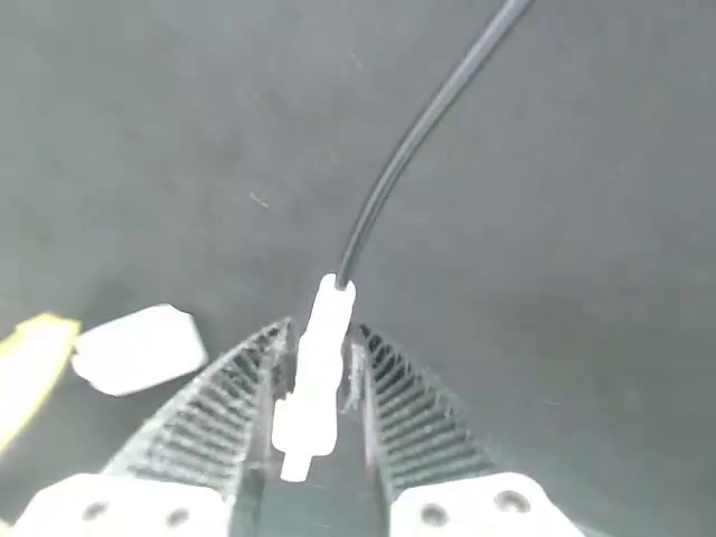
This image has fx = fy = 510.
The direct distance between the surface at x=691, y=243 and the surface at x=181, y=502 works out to 29.6 cm.
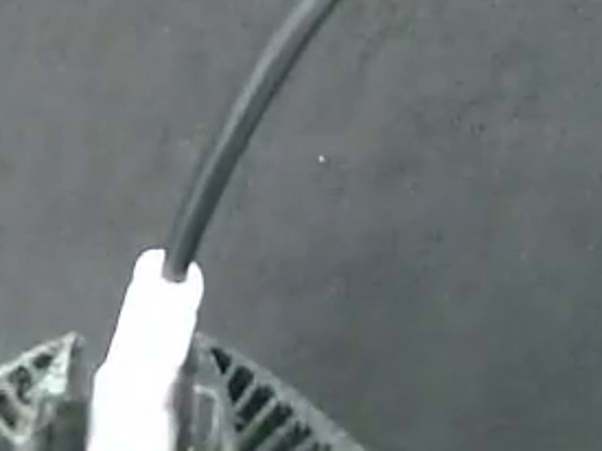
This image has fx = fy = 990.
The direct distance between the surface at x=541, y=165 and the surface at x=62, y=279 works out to 15.2 cm.
